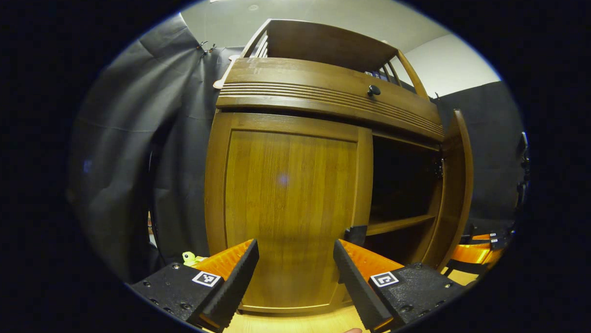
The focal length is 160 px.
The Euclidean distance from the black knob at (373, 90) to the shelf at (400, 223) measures 301 mm.
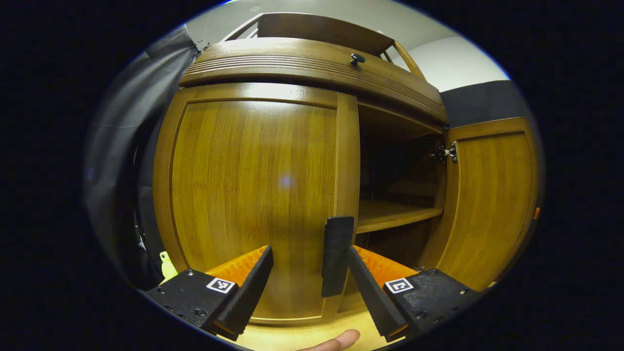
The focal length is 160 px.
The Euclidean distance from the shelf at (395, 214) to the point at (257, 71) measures 348 mm.
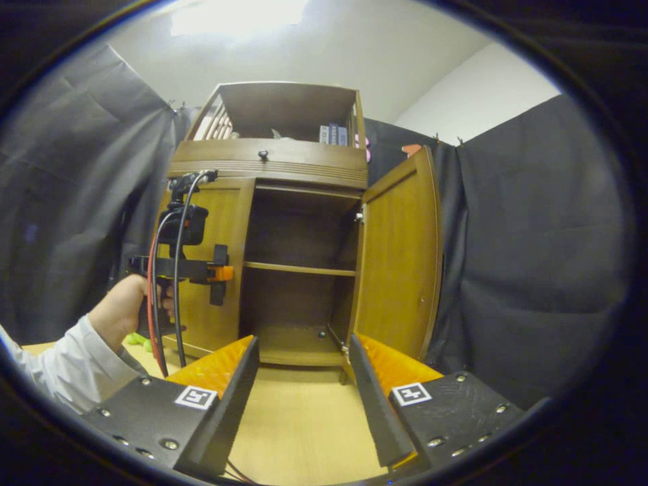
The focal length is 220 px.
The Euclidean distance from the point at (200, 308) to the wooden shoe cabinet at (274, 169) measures 422 mm.
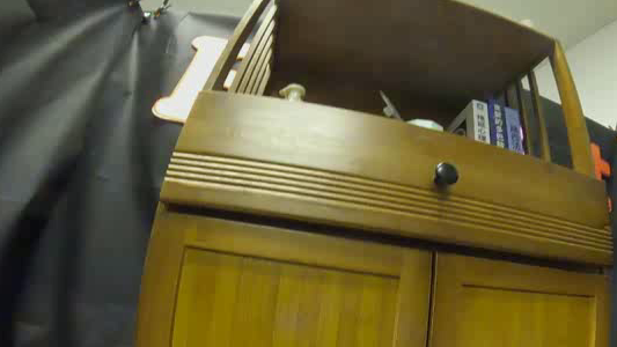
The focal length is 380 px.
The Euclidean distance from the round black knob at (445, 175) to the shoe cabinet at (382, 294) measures 146 mm.
